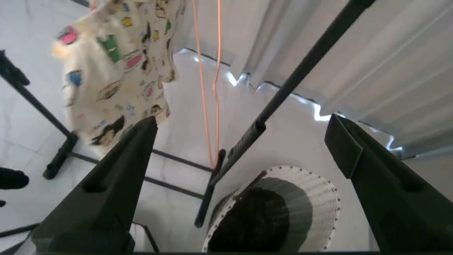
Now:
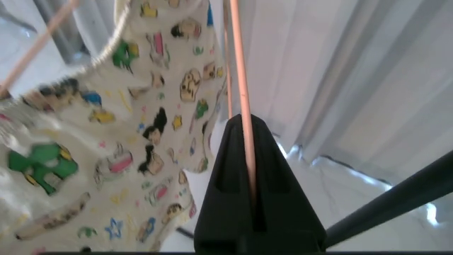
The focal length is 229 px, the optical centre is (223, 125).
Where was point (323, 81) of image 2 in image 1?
[267, 12]
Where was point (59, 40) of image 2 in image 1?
out of view
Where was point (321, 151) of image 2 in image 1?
[265, 78]
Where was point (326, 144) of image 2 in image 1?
[269, 71]
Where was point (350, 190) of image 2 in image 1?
[287, 108]
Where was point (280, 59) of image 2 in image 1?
out of view
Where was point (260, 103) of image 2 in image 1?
[211, 35]
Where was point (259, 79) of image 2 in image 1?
[210, 10]
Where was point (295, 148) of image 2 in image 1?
[243, 75]
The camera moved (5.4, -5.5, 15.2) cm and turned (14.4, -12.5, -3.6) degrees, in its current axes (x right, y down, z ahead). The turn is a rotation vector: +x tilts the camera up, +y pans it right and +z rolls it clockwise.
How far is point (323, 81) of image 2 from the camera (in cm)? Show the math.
In image 1: (267, 12)
Lens distortion: small
Without the rotation = (267, 12) rotated by (-14.4, 12.5, 3.6) degrees = (321, 76)
Disparity in y = 76 − 81 = -5 px, too small to triangulate
Estimated depth ≈ 90.3 cm
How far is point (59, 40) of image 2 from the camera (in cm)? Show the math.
In image 1: out of view, so can't triangulate
Estimated depth ≈ 152.8 cm
